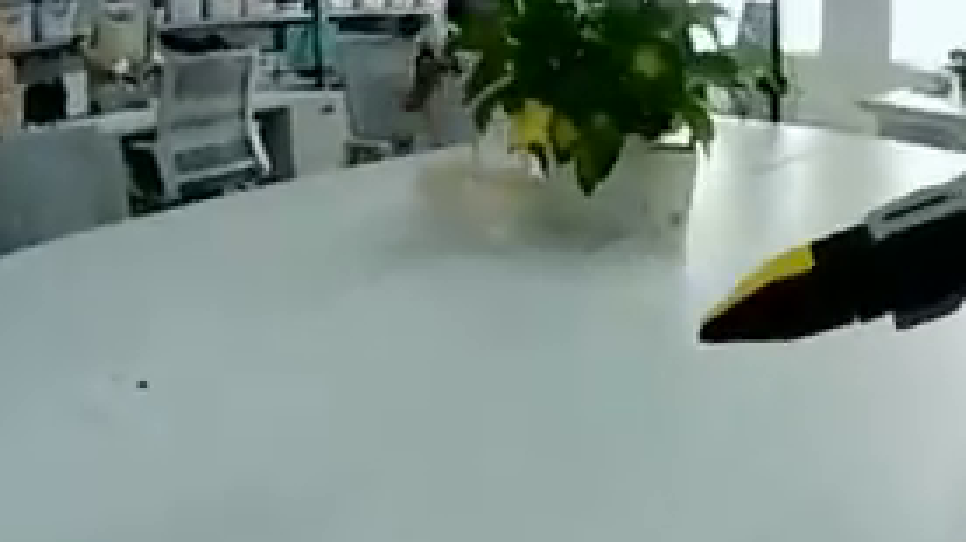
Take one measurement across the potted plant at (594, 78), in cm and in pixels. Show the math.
True size ≈ 32.1 cm
Endpoints: (471, 21), (712, 134)
Size in the image = √((712 - 471)² + (134 - 21)²) = 266 px
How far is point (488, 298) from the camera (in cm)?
71.6
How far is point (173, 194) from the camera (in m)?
3.097
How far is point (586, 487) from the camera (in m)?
0.416
